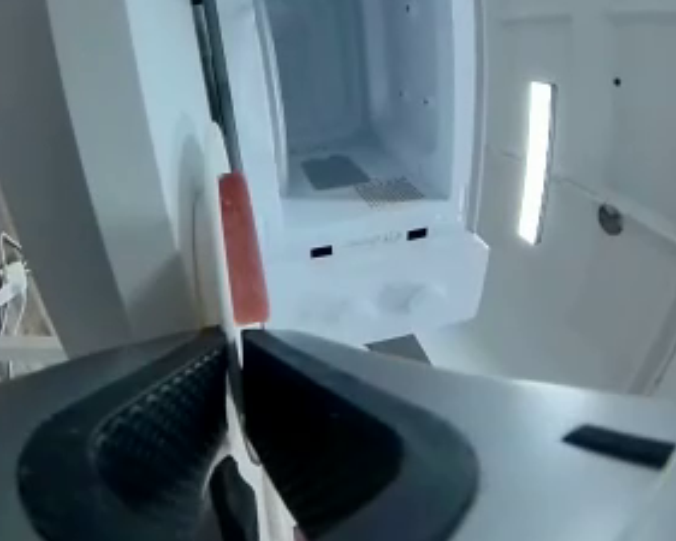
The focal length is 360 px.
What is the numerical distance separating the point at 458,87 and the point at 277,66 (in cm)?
28.7

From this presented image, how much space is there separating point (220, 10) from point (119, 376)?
0.263 m

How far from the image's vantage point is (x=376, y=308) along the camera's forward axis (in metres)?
0.384

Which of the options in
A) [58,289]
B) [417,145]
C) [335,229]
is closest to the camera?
[58,289]

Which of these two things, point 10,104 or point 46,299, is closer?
point 10,104

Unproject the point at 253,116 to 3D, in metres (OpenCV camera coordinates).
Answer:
(-0.066, -0.124, 0.272)

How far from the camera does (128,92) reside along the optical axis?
70mm

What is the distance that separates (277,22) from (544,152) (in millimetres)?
2548

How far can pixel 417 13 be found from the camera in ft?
1.125

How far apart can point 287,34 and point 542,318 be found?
3.594 meters

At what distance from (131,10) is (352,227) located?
308 mm

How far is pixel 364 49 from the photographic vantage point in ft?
1.551

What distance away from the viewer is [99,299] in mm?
121

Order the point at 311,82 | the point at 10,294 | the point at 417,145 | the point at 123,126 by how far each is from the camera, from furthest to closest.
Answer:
the point at 10,294 > the point at 311,82 > the point at 417,145 > the point at 123,126

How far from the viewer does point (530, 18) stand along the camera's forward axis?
9.382ft

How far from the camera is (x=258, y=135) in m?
0.283

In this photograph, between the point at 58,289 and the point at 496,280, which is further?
the point at 496,280

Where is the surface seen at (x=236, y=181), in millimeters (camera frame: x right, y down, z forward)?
(-40, -35, 141)

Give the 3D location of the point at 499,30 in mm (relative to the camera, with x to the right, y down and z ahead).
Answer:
(1844, -2326, 3253)

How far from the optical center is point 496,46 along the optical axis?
3.381m

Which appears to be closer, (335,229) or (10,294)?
(335,229)

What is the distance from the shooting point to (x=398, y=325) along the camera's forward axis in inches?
15.96

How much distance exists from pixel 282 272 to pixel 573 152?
3518 mm
